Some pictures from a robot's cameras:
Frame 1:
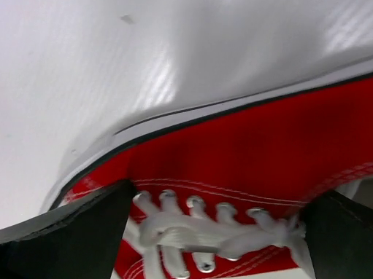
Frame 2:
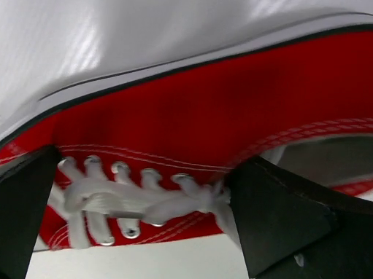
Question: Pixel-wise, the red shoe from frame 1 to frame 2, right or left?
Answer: left

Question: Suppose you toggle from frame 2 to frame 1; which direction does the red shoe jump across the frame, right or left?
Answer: right

